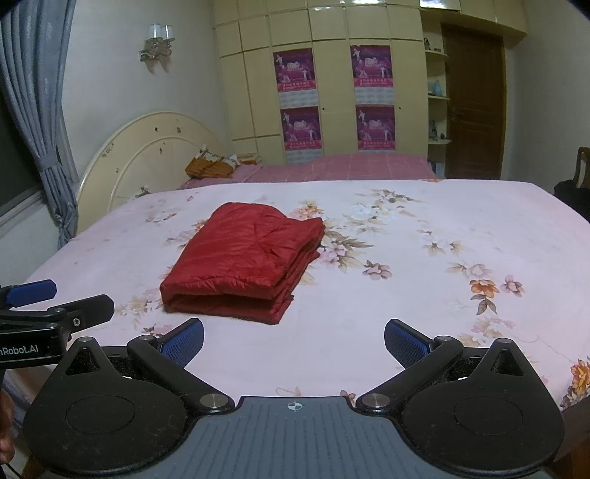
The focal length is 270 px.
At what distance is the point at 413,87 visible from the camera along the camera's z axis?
7.166ft

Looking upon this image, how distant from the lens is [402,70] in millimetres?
2108

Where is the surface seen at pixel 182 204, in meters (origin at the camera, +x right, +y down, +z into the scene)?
(-0.371, -0.172, 0.841)

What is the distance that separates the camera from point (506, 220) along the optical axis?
534 mm

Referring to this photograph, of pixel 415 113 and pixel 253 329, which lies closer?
pixel 253 329

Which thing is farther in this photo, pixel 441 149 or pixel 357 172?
pixel 441 149

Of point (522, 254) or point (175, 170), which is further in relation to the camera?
point (175, 170)

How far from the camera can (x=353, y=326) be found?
34.2 centimetres

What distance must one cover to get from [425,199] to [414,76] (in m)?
2.336

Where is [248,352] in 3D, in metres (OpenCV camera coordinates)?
(-0.059, 0.118, 0.322)

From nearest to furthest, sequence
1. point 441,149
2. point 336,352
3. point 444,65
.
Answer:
point 336,352 < point 444,65 < point 441,149

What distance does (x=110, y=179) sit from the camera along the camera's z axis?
1.213m

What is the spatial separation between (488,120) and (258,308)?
3.761 m

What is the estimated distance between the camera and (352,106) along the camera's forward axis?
7.910ft

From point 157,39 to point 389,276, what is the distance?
7.078ft

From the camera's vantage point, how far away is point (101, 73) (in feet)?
3.428

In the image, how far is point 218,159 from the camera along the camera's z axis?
2.166 meters

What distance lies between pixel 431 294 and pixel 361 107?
258.6 centimetres

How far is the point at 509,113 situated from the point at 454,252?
3.649 meters

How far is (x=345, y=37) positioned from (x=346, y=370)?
2.858m

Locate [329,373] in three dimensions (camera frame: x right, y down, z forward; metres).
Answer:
(0.036, 0.130, 0.287)

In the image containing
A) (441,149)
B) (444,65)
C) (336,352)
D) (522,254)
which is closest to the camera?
(336,352)

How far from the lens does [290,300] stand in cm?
39.3
